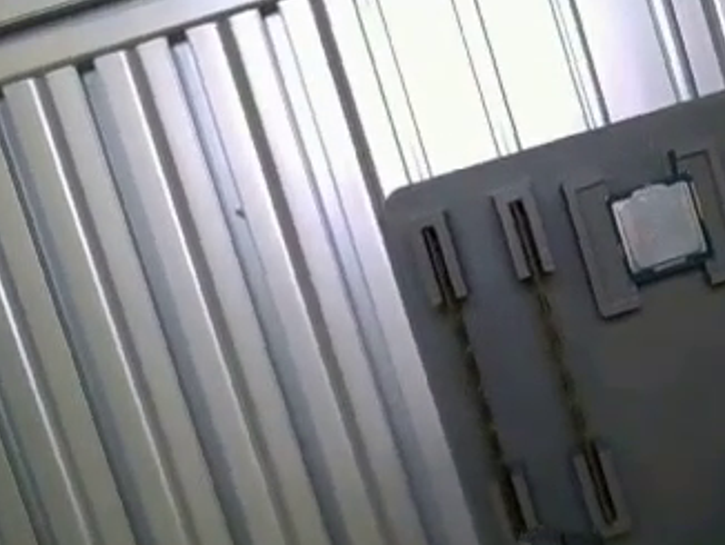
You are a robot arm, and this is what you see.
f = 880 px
the ram @ (x=554, y=388) depth (cm):
36
the grey holder @ (x=677, y=408) depth (cm):
35
point (x=497, y=488) depth (cm):
36
point (x=118, y=54) depth (cm):
38
point (x=534, y=16) depth (cm):
36
